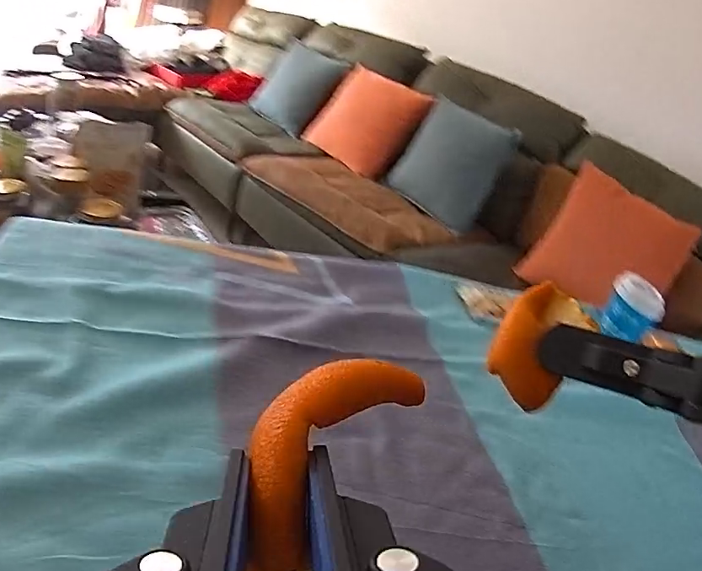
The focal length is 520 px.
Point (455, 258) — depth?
It's roughly 56.7 in from the lens.
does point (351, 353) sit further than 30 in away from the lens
no
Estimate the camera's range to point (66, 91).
Close to 58.0 in.
